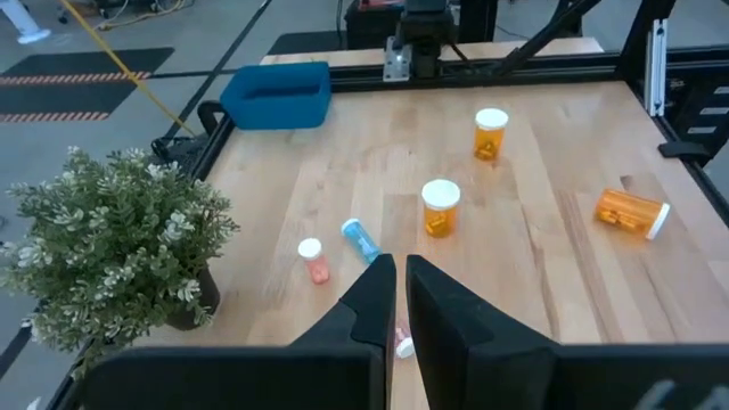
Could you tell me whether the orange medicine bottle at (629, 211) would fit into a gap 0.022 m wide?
No
